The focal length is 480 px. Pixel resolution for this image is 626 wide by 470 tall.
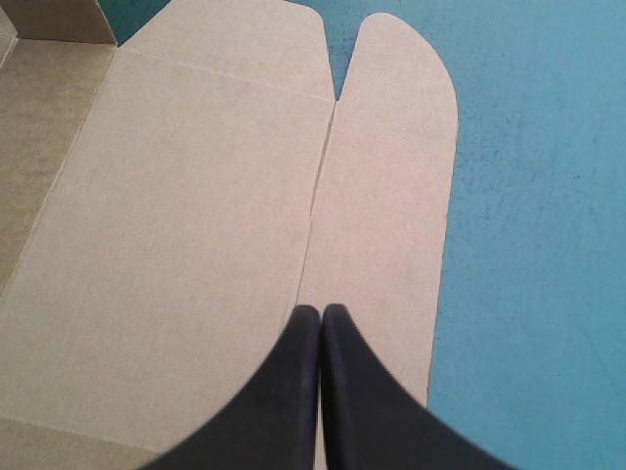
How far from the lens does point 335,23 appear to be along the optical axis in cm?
43.5

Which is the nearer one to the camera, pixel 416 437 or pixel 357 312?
pixel 416 437

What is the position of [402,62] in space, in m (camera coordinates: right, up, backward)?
(0.078, 0.129, -0.416)

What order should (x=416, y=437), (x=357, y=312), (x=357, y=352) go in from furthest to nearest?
(x=357, y=312) > (x=357, y=352) > (x=416, y=437)

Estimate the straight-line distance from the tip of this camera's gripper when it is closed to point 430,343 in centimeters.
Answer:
22.2

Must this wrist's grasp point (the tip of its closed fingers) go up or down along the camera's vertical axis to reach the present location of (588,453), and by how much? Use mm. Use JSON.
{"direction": "down", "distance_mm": 120}

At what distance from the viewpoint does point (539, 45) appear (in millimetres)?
434

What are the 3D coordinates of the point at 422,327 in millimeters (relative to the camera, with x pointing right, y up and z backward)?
(74, -77, -325)

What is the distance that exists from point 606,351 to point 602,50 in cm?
26.7

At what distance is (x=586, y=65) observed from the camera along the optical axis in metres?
0.428

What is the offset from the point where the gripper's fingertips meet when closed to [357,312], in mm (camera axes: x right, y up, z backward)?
(28, -33, -191)

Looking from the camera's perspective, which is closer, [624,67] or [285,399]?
[285,399]

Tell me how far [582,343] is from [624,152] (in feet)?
0.544

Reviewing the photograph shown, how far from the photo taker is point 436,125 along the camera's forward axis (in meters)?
0.392

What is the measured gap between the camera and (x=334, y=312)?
0.380 ft

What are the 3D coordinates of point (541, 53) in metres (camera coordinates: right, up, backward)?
(0.202, 0.140, -0.431)

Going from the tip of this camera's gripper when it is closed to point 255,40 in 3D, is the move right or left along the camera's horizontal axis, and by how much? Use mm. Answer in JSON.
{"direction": "left", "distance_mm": 48}

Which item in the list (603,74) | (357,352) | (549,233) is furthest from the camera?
(603,74)

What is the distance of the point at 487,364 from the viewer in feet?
1.064

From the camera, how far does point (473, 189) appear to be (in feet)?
1.231

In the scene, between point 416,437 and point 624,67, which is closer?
point 416,437

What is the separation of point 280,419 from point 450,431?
0.024 m

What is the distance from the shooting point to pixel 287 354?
0.093 metres

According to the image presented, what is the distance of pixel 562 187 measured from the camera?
1.245 feet

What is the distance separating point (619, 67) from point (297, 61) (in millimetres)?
284

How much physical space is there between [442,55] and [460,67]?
0.019 metres

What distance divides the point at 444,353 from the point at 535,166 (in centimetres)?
16.9
